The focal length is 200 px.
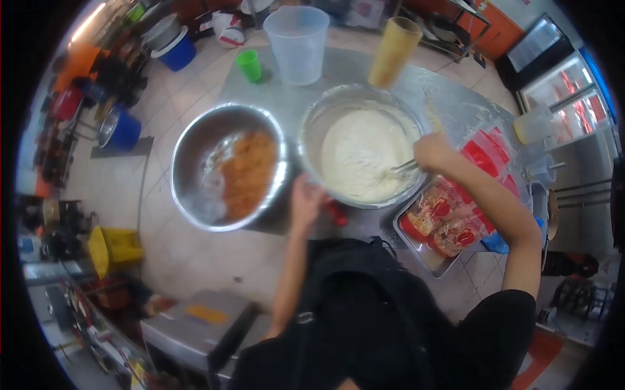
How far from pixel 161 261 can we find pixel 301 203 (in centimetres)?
205.1

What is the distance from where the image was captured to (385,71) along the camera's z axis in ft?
1.816

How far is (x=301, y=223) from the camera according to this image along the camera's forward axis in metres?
0.454

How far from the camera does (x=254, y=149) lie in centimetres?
59.6

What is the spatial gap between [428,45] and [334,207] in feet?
7.700

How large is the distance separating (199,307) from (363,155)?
115.6cm

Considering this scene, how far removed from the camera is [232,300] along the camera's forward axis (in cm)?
106.3

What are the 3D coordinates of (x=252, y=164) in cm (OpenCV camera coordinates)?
(-21.9, -12.0, 59.6)

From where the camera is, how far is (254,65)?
55.7 cm

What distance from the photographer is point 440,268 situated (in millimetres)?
647

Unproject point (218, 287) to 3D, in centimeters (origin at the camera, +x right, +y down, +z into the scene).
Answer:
(-87.6, 71.3, 141.0)

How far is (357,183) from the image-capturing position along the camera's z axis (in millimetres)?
605

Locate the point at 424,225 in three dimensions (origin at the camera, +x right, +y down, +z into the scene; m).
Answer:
(0.313, 0.069, 0.558)

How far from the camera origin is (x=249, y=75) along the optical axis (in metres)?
0.597

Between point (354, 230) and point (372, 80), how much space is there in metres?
0.542

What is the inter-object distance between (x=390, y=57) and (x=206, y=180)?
2.369 ft

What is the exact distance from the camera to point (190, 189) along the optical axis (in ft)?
1.711
